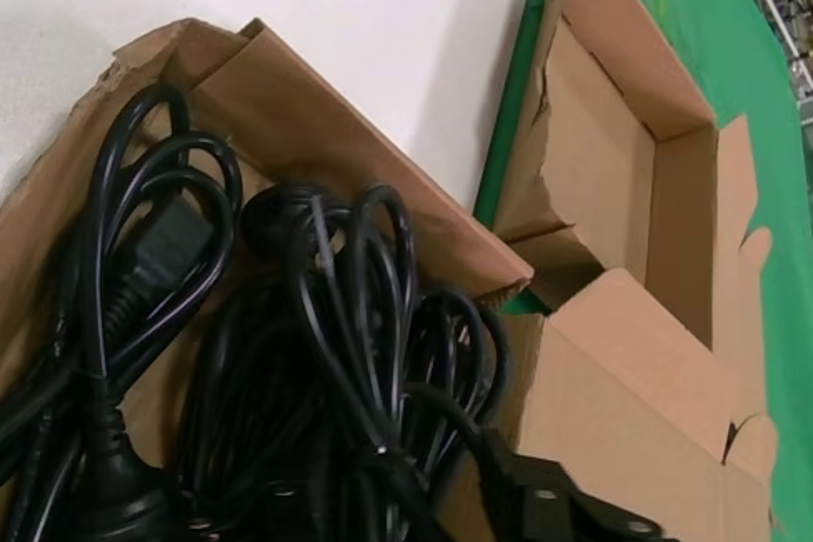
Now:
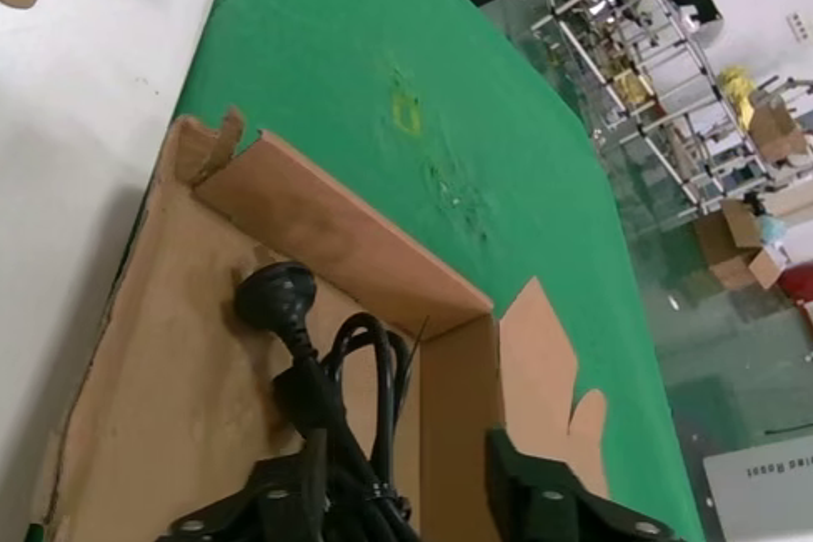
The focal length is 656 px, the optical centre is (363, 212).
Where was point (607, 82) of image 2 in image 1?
[800, 56]
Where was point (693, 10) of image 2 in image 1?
out of view
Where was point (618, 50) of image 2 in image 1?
out of view
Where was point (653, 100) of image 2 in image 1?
out of view
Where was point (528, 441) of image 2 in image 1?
[725, 212]
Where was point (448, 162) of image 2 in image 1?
[681, 43]
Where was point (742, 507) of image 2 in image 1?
out of view
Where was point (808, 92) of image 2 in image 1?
out of view
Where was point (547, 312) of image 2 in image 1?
[747, 147]
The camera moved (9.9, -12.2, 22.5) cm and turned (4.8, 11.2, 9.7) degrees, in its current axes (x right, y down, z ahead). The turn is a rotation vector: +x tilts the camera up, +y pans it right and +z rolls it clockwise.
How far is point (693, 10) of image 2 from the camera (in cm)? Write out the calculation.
Match in image 1: out of view, so can't triangulate
Depth ≈ 422.4 cm
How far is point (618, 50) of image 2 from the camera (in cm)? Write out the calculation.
Match in image 1: out of view, so can't triangulate
Depth ≈ 452.3 cm
